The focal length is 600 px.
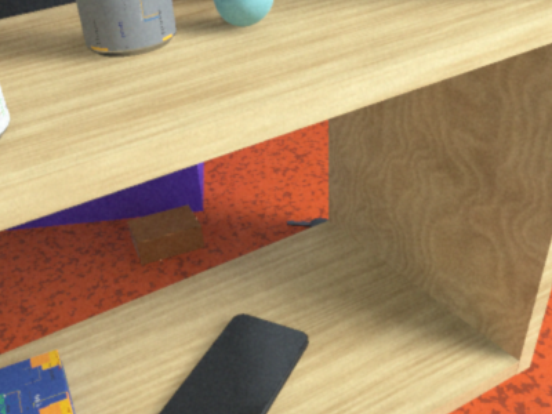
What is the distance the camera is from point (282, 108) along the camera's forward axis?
0.883ft

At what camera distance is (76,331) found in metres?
0.567

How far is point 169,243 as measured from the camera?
67.9 centimetres

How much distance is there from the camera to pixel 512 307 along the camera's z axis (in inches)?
19.89

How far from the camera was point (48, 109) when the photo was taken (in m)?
0.276

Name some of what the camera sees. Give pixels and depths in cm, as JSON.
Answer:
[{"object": "box", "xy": [21, 409], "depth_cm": 45.5}, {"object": "phone", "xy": [228, 395], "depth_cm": 48.5}, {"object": "block", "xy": [166, 233], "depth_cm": 67.4}]

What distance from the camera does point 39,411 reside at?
452 millimetres

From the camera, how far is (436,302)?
58.3 centimetres

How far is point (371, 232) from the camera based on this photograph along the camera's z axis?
2.106 feet
